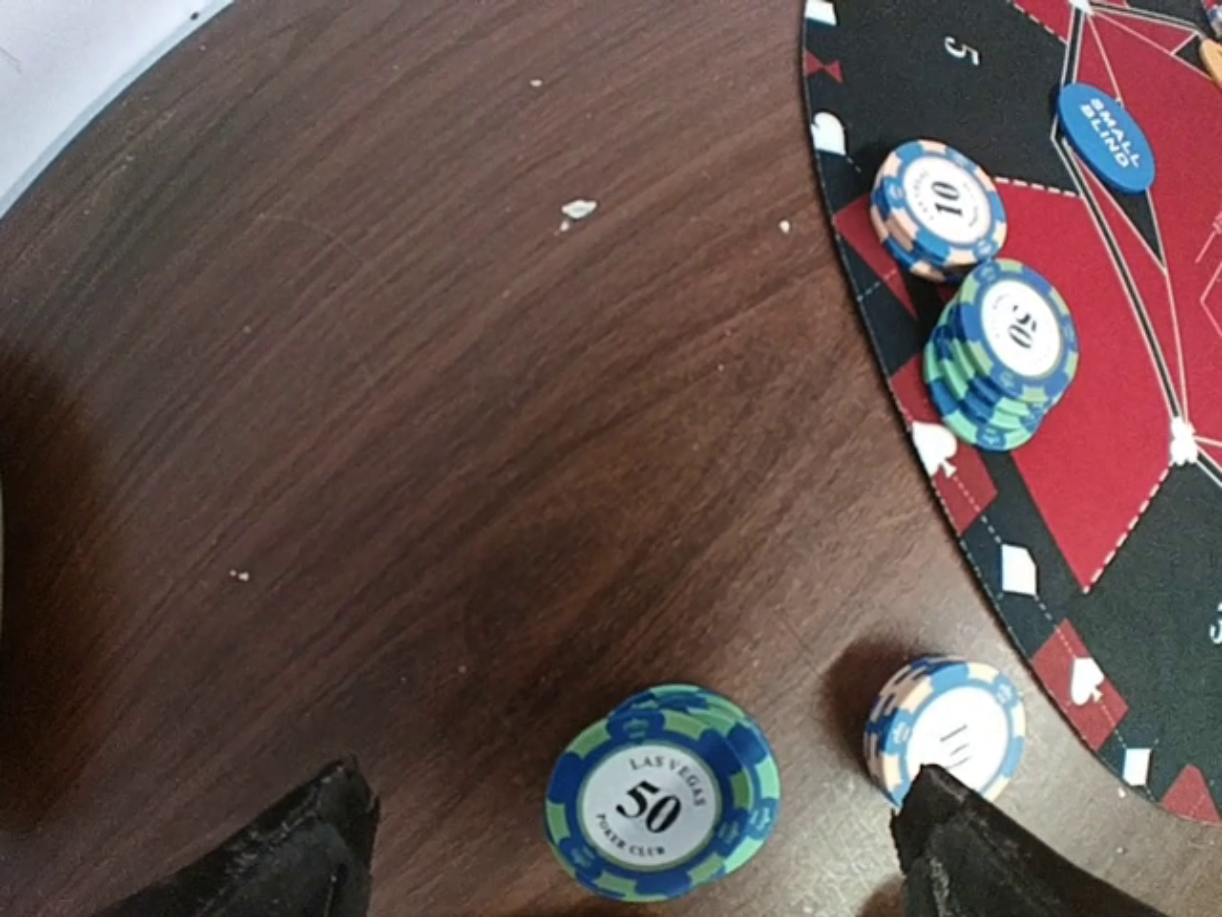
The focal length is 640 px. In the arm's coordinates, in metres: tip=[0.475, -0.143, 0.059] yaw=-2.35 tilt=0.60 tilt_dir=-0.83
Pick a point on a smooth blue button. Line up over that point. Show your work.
Smooth blue button: pixel (1104, 134)
Going straight down, the gripper lands at: (632, 776)
Gap right in the image ≈ 0.174 m
Gap up in the image ≈ 0.191 m
Image right, in the arm's axes = (cos(yaw), sin(yaw)) = (cos(-2.35), sin(-2.35)) = (-0.703, -0.711)
Image up, in the arm's axes = (-sin(yaw), cos(yaw)) = (0.711, -0.703)
Move = gap right × image right + gap up × image up = 0.174 × (-0.703, -0.711) + 0.191 × (0.711, -0.703) = (0.013, -0.258) m
New position = tip + move = (0.475, -0.143) + (0.013, -0.258) = (0.488, -0.401) m
Distance to move = √(0.013² + (-0.258)²) = 0.258 m
Lined up to begin with (within 0.02 m)? 0.258 ≥ 0.02, so no
